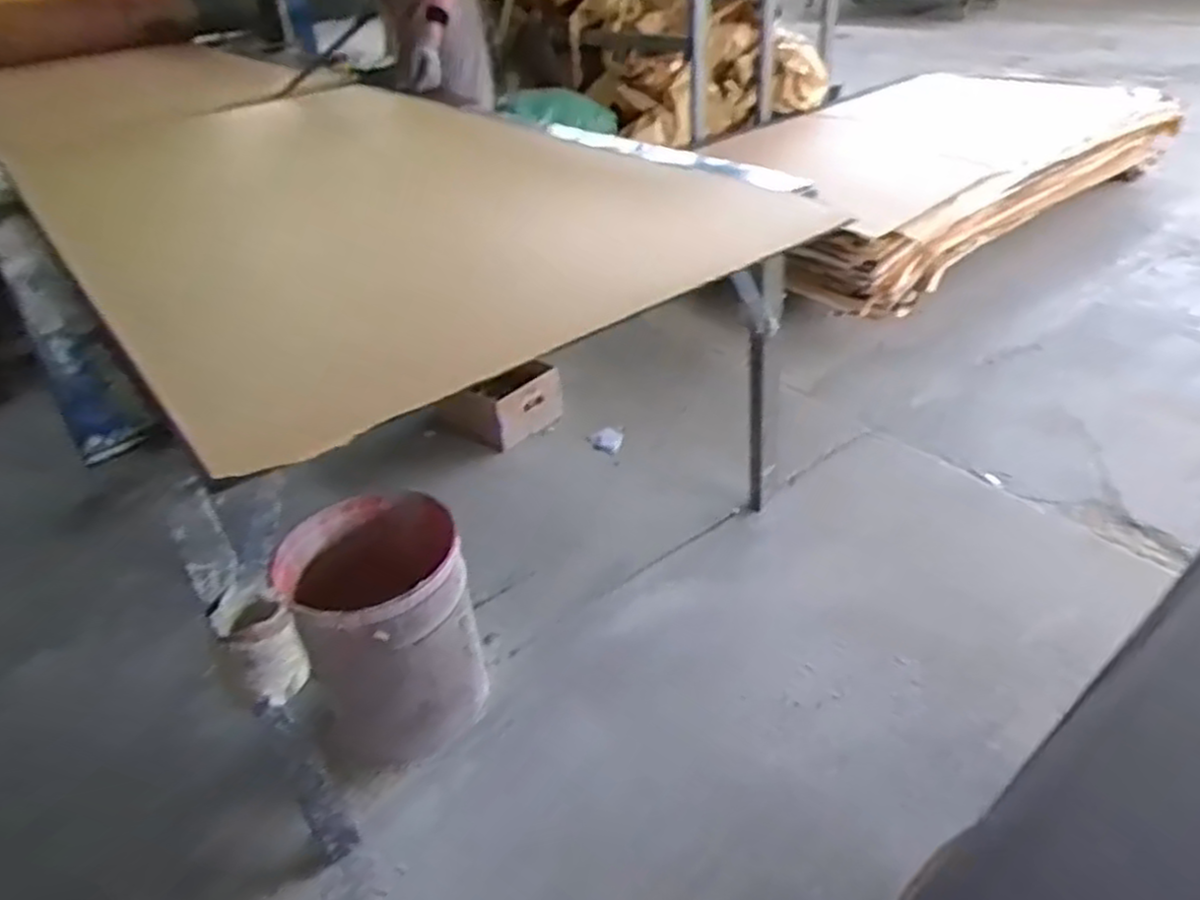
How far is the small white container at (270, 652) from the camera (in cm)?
103.1
